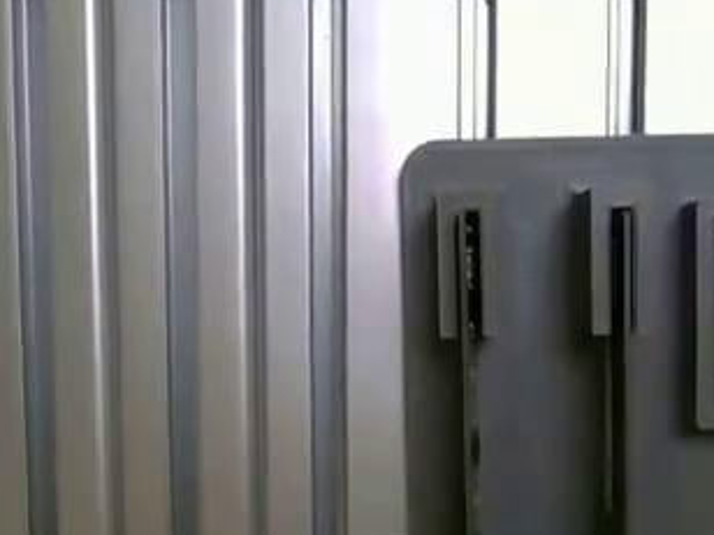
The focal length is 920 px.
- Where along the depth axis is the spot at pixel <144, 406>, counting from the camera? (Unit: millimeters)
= 253
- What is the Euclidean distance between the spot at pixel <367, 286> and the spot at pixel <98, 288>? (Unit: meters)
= 0.074
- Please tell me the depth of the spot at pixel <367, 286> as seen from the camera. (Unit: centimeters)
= 24.7
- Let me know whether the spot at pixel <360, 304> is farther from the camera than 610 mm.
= No
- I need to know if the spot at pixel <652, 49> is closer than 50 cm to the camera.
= Yes
